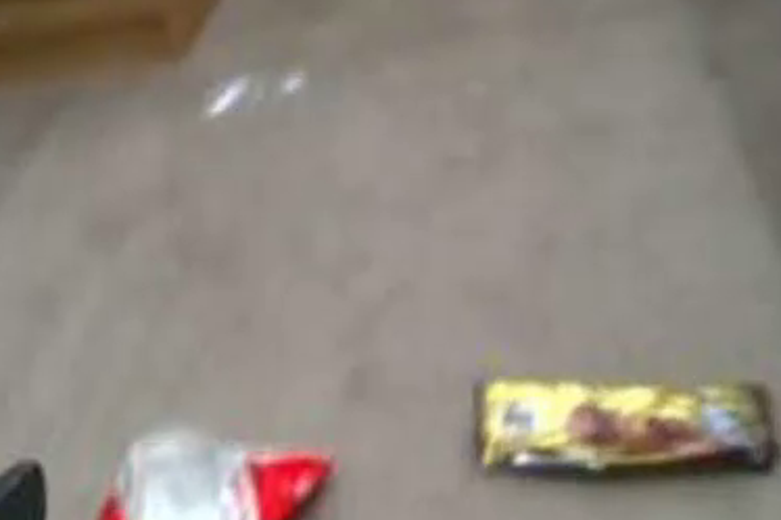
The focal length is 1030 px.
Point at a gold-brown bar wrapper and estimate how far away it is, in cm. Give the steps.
Location: (533, 424)
Opposite edges: (476, 423), (772, 431)
Size in pixels = √((772 - 476)² + (431 - 423)²) = 296 px
True size ≈ 19.8 cm
Distance from the camera = focal length · true size / size in pixels = 1030 · 19.8 / 296 = 68.9 cm
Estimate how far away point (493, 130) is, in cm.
110.7
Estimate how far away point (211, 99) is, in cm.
129.8
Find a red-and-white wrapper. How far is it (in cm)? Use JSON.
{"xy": [191, 512], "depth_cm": 69.1}
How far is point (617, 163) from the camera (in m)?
1.018
